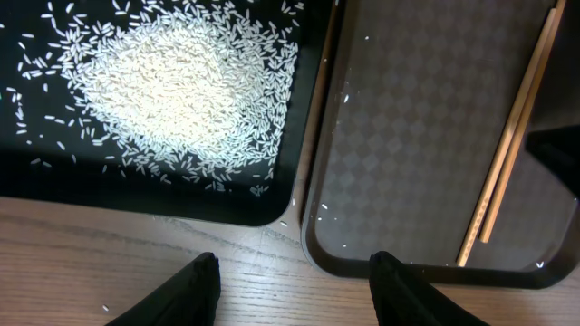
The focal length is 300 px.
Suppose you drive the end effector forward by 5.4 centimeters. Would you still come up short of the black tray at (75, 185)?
Yep.
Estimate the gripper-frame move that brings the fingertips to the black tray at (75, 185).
Using the gripper's own axes, the move from the fingertips to the black tray at (75, 185) is 6.2 inches left, 1.4 inches down and 4.4 inches forward.
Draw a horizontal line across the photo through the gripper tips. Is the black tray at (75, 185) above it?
Yep.
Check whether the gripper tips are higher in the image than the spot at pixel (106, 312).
Yep.
